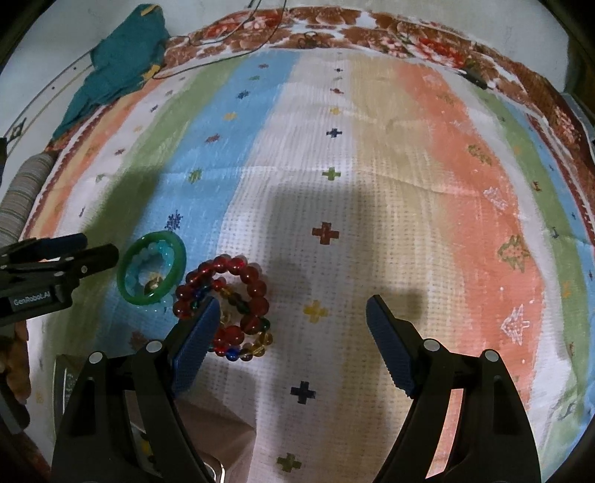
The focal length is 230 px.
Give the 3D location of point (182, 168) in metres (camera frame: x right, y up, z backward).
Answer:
(-0.127, 0.083, -0.223)

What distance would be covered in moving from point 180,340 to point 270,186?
15.0 cm

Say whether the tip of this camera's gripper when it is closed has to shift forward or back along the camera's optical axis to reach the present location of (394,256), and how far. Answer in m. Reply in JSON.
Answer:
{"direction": "forward", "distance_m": 0.028}

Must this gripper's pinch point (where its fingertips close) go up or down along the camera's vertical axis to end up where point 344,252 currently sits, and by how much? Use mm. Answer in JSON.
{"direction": "up", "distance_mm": 30}

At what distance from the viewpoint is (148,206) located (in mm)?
207

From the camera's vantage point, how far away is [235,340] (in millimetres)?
133

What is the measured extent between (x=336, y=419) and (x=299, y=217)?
0.149 m

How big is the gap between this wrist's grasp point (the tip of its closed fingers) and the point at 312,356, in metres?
0.037

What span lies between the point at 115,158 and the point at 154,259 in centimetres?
23.1

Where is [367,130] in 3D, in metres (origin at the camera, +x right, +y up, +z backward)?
(0.078, 0.123, -0.221)

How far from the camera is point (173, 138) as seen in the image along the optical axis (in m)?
0.255

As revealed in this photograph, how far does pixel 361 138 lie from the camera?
215 millimetres

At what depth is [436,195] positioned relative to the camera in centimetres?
17.7

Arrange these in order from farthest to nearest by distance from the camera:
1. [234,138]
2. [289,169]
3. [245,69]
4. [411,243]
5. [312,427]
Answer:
[245,69] → [234,138] → [289,169] → [411,243] → [312,427]

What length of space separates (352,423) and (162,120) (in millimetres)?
438

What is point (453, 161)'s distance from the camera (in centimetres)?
19.6

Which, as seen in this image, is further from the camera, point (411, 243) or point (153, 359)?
point (411, 243)

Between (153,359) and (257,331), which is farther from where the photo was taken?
(257,331)

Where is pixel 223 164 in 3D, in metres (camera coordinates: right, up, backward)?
(-0.075, 0.080, -0.216)

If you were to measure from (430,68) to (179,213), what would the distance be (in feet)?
1.831

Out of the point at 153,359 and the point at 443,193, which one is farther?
the point at 443,193

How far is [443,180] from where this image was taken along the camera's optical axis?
184 millimetres

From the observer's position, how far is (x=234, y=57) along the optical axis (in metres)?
0.386

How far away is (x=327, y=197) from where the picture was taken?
0.184m

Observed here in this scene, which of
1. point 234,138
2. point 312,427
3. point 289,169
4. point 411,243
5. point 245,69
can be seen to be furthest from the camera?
point 245,69

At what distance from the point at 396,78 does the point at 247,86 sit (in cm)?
25.7

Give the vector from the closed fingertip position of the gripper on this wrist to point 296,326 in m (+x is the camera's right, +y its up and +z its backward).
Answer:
(-0.001, -0.018, -0.014)
